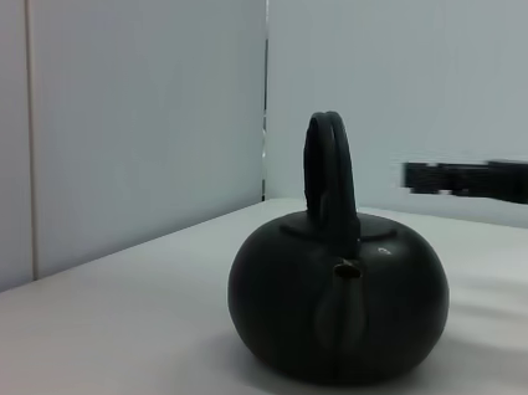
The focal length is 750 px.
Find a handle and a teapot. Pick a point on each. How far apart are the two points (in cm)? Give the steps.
Handle: pixel (331, 170), depth ≈ 41.2 cm
Teapot: pixel (339, 299), depth ≈ 40.4 cm
Gap in the image plane ≈ 6.9 cm
Depth gap = 41.2 − 40.4 = 0.8 cm
Distance = √(gap in the image plane² + depth gap²) = √(6.9² + 0.8²) = 6.9 cm
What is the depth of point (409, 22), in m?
0.872
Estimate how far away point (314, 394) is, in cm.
43.6
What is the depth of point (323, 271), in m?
0.411
